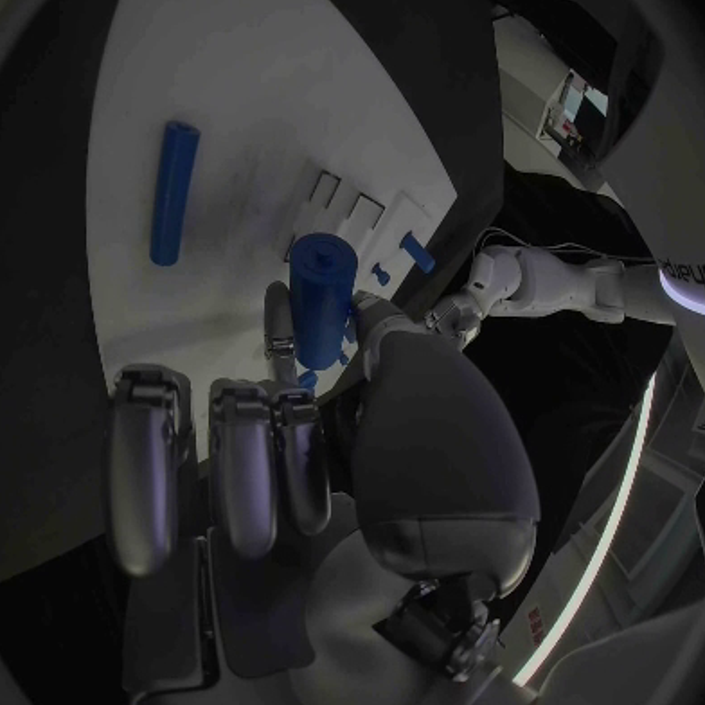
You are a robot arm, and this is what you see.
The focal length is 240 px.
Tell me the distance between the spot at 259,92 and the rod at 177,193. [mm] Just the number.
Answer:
53
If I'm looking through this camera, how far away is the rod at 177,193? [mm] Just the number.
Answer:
72
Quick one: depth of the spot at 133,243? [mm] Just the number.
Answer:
80
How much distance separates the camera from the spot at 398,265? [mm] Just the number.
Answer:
323
